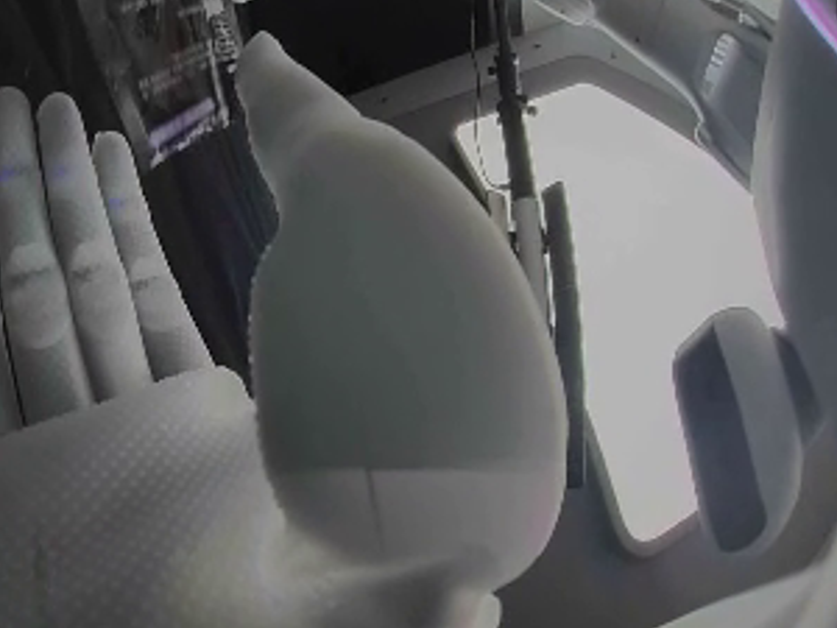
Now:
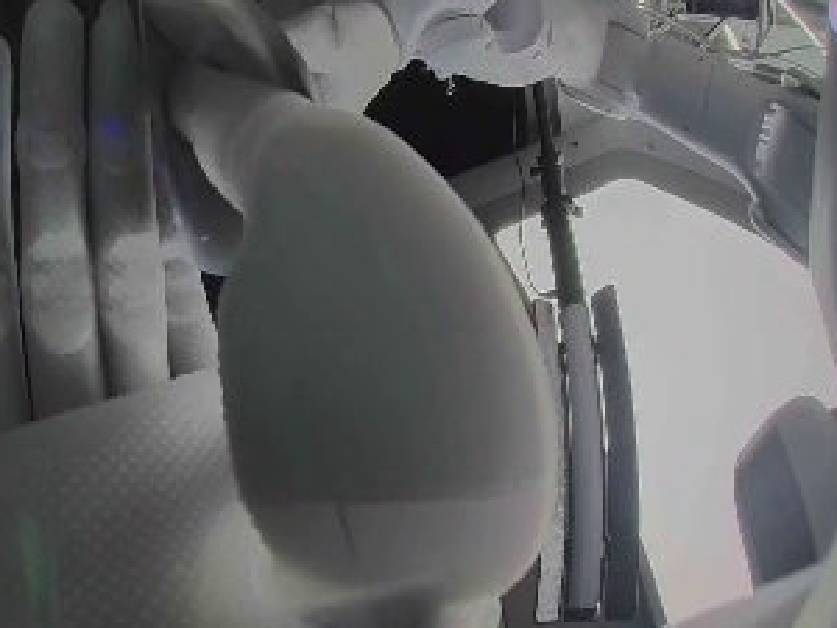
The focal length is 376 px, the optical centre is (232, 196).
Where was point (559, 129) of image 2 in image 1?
[520, 31]
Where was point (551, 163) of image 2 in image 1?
[507, 62]
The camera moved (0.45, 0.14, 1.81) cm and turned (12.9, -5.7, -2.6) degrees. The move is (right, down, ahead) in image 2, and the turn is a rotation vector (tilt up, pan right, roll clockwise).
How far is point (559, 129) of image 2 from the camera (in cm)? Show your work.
Match in image 1: (520, 31)
Lens distortion: too large to triangulate
Estimated depth: about 212.5 cm
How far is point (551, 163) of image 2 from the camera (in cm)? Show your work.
Match in image 1: (507, 62)
Lens distortion: too large to triangulate
Estimated depth: about 51.1 cm
